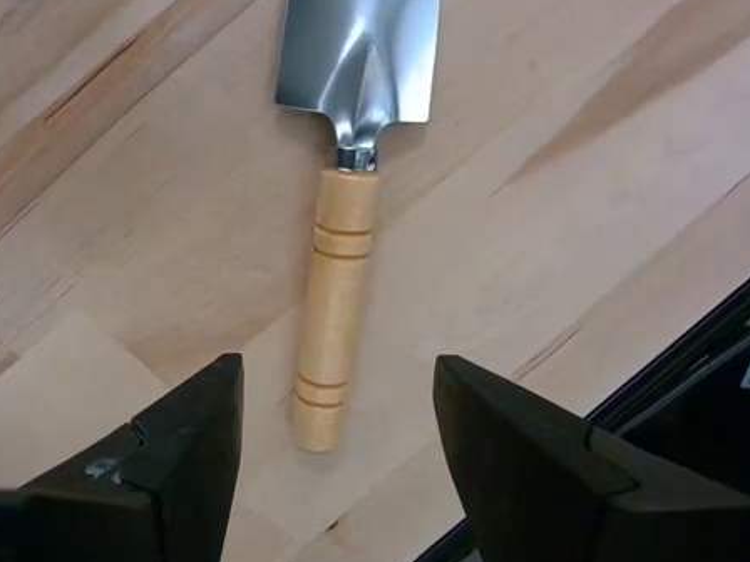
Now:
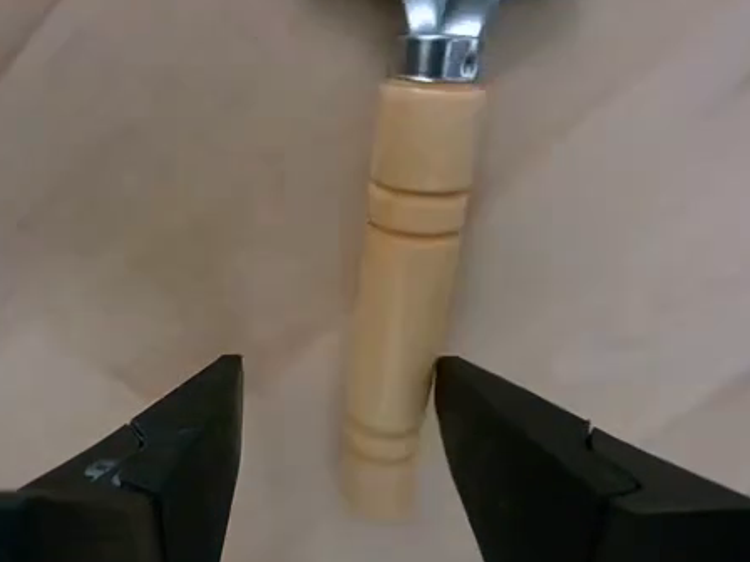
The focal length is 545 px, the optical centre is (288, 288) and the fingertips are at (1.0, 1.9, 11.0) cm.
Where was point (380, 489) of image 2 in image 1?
[321, 427]
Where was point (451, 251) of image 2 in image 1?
[360, 266]
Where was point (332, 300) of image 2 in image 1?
[285, 294]
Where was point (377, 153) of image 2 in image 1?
[320, 210]
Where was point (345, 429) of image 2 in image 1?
[293, 380]
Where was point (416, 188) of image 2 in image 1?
[343, 229]
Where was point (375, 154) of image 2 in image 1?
[319, 211]
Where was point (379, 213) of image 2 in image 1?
[321, 243]
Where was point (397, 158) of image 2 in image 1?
[332, 213]
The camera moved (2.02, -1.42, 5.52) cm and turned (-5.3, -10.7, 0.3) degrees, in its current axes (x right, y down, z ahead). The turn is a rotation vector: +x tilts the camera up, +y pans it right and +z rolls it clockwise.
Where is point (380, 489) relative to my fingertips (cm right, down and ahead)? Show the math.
Match in image 1: (321, 427)
Lens distortion: small
Corrected for the turn = (321, 427) rotated by (5.3, 10.7, -0.3) degrees = (425, 377)
Disparity in y = 377 − 489 = -112 px
Pixels from centre = 377 − 288 = 89 px
Depth = (focal length × move down − pixels from centre × move ahead) / disparity = (545 × (-1.42) − 89 × 5.52) / (-112) = (-773.9 − 491.28) / (-112) = -1265.18 / (-112) = 11.3 cm
Right of the camera = (x − centre x) × depth / focal length = (380 − 288) × 11.3 / 545 = 1.9 cm
Down from the camera = (y − centre y) × depth / focal length = (489 − 288) × 11.3 / 545 = 4.2 cm
Offset = (right, down, depth) − fingertips = (1.9, 4.2, 11.3) − (1.0, 1.9, 11.0) = (0.9, 2.3, 0.3) cm
Is that point where the fingertips would close? no
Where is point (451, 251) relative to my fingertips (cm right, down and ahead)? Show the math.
Match in image 1: (360, 266)
Lens distortion: small
Corrected for the turn = (360, 266) rotated by (5.3, 10.7, -0.3) degrees = (468, 212)
Disparity in y = 212 − 251 = -39 px
Pixels from centre = 212 − 288 = -76 px
Depth = (focal length × move down − pixels from centre × move ahead) / disparity = (545 × (-1.42) − (-76) × 5.52) / (-39) = (-773.9 − (-419.52)) / (-39) = -354.38 / (-39) = 9.1 cm
Right of the camera = (x − centre x) × depth / focal length = (451 − 288) × 9.1 / 545 = 2.7 cm
Down from the camera = (y − centre y) × depth / focal length = (251 − 288) × 9.1 / 545 = -0.6 cm
Offset = (right, down, depth) − fingertips = (2.7, -0.6, 9.1) − (1.0, 1.9, 11.0) = (1.7, -2.5, -1.9) cm
Is that point where the fingertips would close? no
